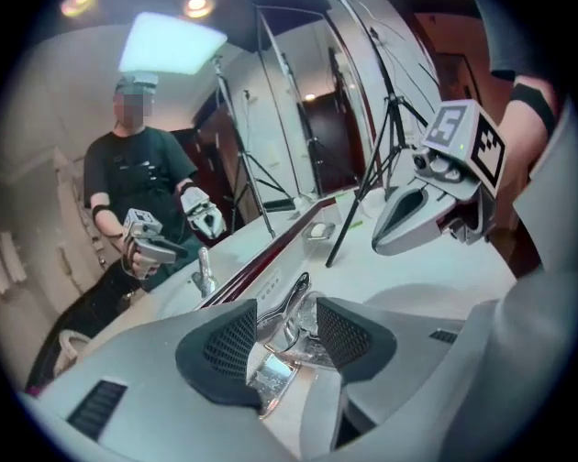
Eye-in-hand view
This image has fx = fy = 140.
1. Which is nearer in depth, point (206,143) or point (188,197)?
Point (188,197).
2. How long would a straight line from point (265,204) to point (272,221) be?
12 inches.
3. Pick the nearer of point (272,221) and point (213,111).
Point (272,221).
